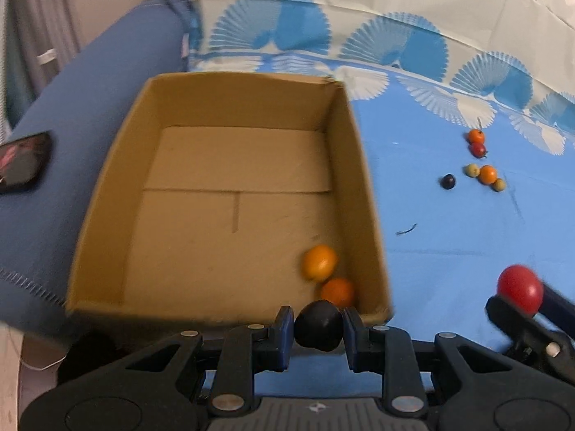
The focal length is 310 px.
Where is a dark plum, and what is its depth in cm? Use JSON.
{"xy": [318, 330], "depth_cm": 13.1}
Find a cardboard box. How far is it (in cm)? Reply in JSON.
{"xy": [230, 101], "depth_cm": 40.3}
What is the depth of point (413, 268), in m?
0.408
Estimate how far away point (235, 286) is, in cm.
32.8
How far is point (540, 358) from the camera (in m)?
0.105
